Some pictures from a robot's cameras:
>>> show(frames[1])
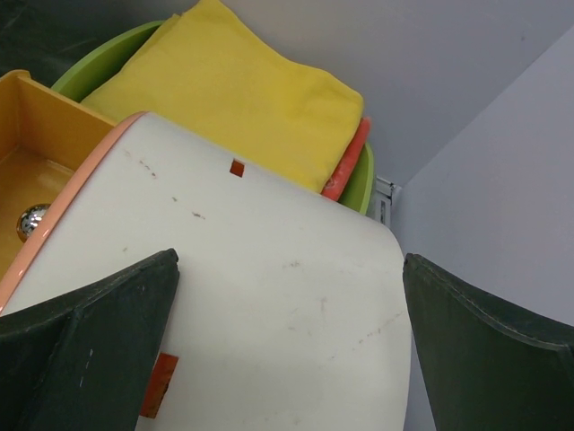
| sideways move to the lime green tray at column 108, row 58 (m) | left by 0.218 |
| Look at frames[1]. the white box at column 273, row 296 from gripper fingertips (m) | 0.031 |
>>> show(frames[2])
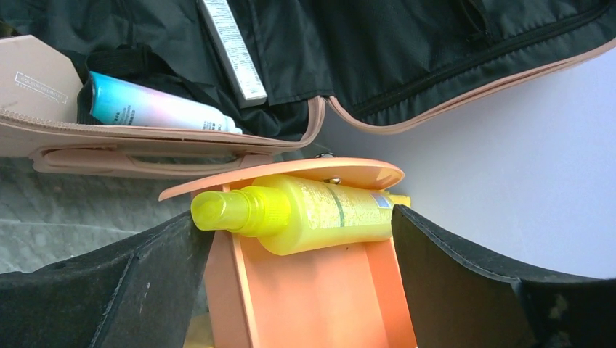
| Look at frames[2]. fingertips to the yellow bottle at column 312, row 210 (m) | 0.012 |
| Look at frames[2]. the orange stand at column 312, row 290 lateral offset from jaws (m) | right by 0.005 |
